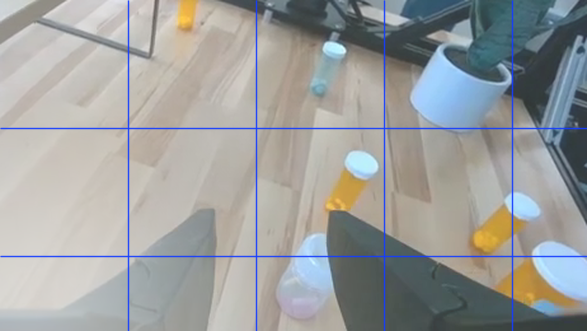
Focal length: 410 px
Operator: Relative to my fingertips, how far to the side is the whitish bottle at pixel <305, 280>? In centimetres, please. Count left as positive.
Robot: -3.0
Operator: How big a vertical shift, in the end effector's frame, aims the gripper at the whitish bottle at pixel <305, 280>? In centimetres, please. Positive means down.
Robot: +10.8
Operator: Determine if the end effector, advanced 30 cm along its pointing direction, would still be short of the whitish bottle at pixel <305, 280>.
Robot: No.
